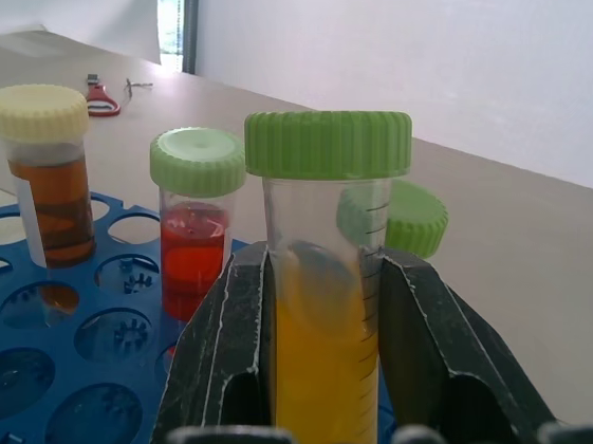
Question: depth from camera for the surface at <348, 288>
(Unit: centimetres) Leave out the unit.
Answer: 8.5

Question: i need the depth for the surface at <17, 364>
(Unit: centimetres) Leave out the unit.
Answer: 14.5

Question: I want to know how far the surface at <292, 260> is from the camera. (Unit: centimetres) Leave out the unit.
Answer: 8.5

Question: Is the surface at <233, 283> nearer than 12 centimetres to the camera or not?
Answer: yes

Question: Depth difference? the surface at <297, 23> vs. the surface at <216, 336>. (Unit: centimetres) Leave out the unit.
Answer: 77.1

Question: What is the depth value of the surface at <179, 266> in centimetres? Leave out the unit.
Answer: 16.6

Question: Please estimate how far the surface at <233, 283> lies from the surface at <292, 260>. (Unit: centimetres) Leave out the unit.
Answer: 1.4

